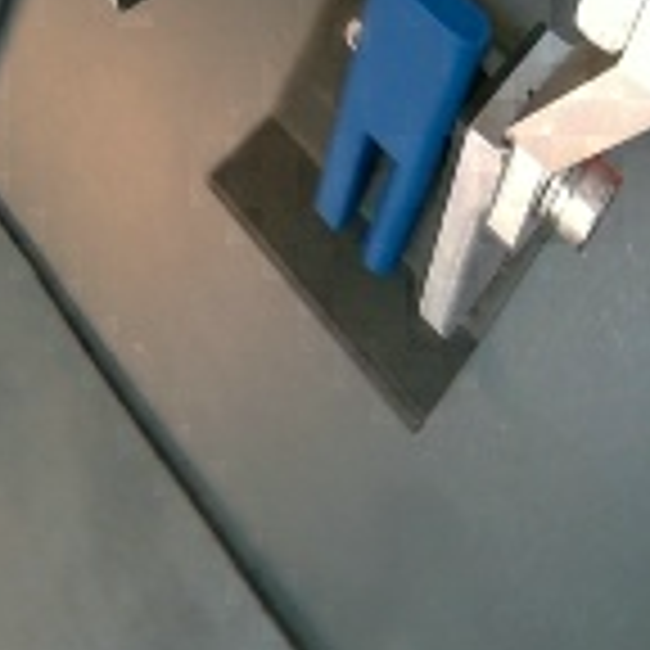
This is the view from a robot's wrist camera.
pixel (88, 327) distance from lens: 39.2 cm
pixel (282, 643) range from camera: 35.3 cm
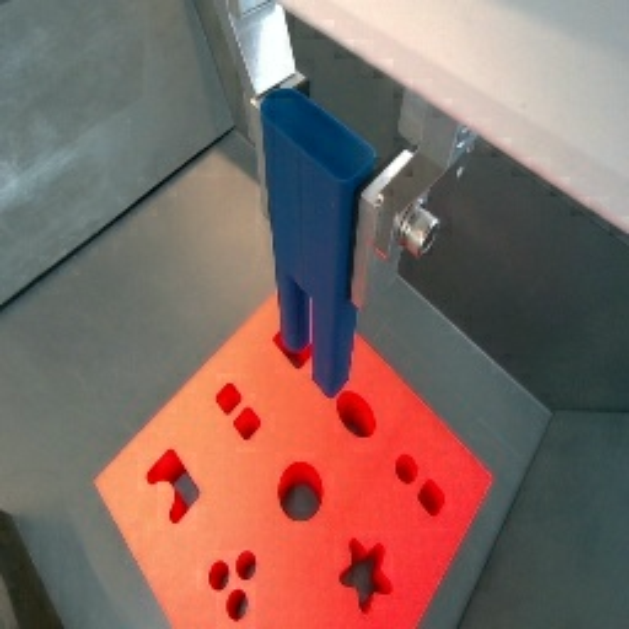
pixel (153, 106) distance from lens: 50.5 cm
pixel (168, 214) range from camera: 49.2 cm
